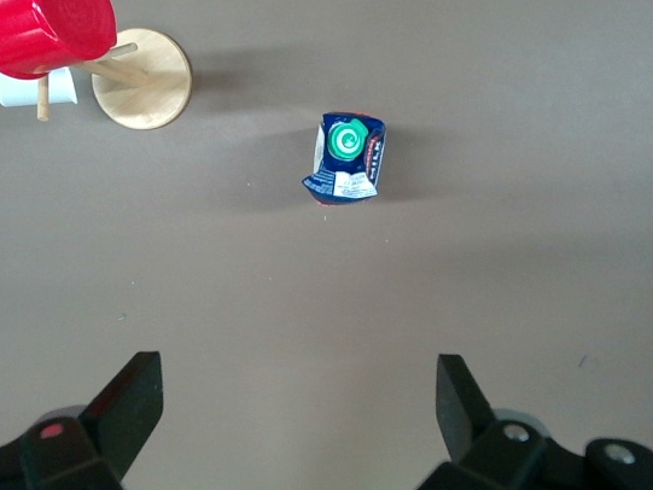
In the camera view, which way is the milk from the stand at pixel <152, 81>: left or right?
Right

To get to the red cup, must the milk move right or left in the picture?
Left

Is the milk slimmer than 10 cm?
Yes

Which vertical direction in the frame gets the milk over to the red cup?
Up

